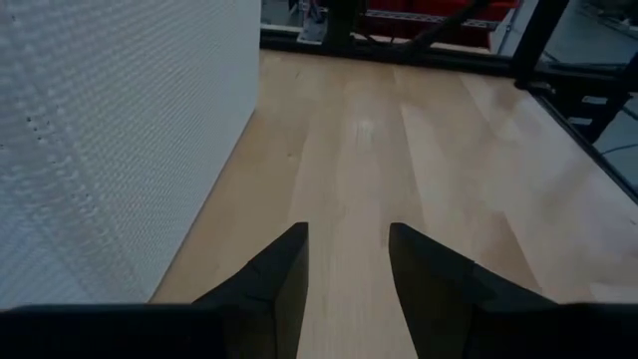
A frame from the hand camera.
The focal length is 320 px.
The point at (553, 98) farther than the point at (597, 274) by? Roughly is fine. 0.33 metres
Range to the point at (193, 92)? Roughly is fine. 0.23 metres
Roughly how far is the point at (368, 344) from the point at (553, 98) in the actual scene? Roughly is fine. 0.62 metres
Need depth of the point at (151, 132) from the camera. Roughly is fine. 0.19 metres
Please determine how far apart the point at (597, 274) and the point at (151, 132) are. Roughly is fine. 0.37 metres
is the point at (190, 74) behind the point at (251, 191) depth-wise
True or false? false
